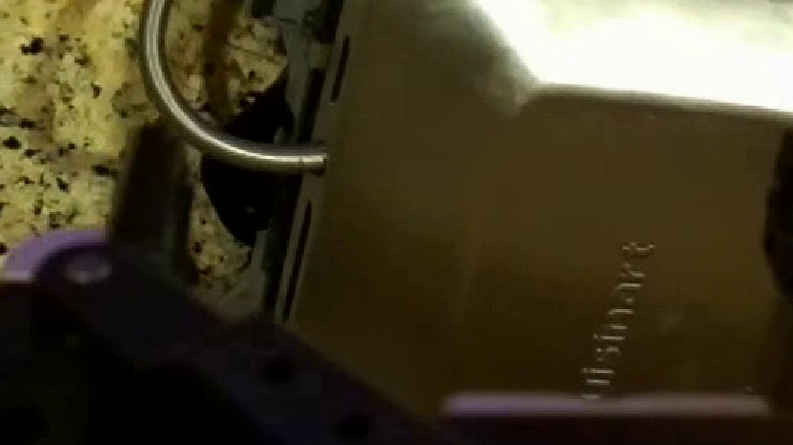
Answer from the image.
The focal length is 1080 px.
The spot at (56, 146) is zero centimetres above the counter.
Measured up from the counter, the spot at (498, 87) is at fifteen centimetres.
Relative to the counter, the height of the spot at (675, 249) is fifteen centimetres.
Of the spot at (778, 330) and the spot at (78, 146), the spot at (78, 146) is lower.
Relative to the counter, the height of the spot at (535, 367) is sixteen centimetres.
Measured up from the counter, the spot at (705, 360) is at fifteen centimetres.
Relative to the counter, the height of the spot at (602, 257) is sixteen centimetres.
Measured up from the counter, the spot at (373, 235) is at fifteen centimetres.
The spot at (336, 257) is fourteen centimetres above the counter.
